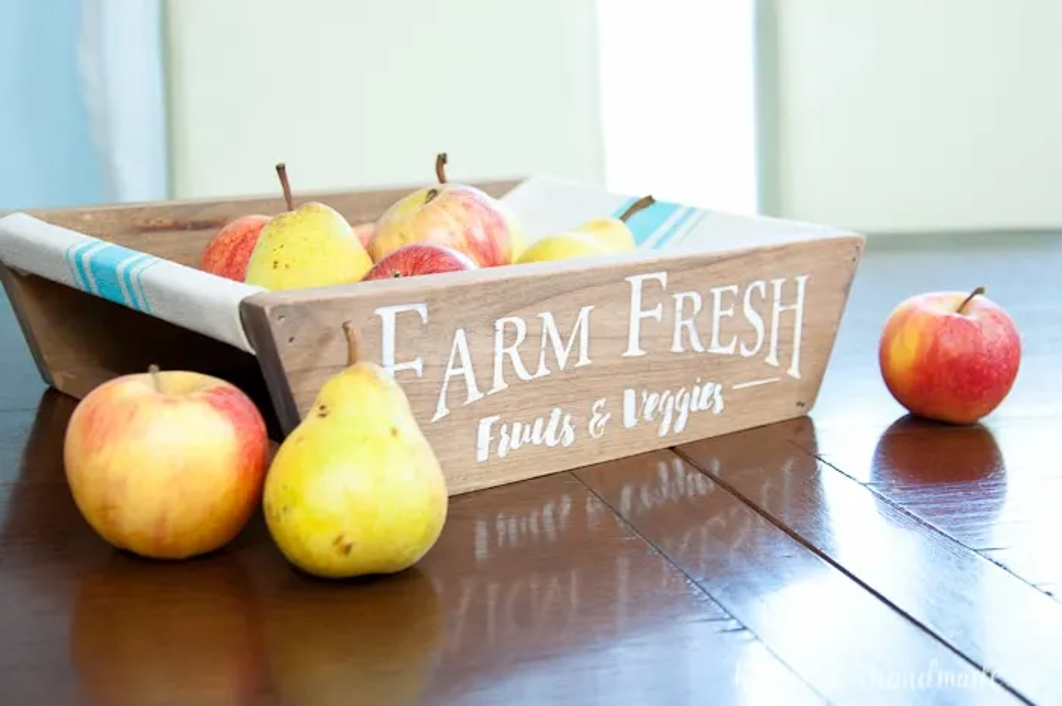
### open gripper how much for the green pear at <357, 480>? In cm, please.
6.8

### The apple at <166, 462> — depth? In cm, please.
89.7

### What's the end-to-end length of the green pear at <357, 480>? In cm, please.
9.6

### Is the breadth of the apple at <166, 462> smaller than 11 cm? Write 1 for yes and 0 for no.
1

